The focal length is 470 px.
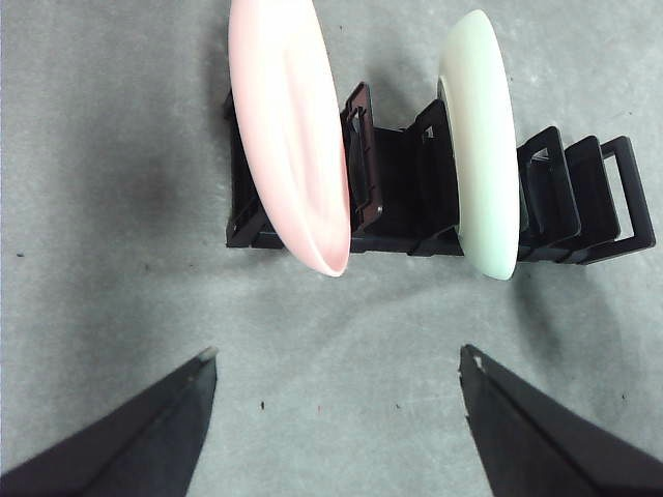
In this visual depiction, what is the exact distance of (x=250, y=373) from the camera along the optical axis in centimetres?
33.1

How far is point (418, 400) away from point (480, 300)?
0.383 feet

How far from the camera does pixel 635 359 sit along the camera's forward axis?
51.6 centimetres

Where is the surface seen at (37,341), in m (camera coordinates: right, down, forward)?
(-0.180, 0.055, 0.282)

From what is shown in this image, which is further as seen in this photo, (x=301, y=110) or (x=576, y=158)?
(x=576, y=158)

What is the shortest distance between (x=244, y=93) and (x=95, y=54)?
0.203 metres

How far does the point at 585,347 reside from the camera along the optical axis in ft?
1.598

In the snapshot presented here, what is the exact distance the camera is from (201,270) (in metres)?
0.336

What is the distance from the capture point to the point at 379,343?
0.383m

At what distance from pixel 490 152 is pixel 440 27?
1.032ft

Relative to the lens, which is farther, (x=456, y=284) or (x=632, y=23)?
(x=632, y=23)

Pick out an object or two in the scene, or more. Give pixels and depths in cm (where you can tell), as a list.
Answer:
- rack (435, 197): 40.0 cm
- pink plate (289, 134)

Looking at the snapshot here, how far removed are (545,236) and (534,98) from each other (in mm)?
210

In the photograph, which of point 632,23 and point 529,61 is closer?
point 529,61

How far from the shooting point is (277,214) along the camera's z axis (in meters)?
0.228

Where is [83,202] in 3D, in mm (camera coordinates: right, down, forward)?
(-170, -31, 314)

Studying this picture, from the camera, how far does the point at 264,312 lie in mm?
348

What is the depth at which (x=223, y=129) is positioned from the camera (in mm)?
375
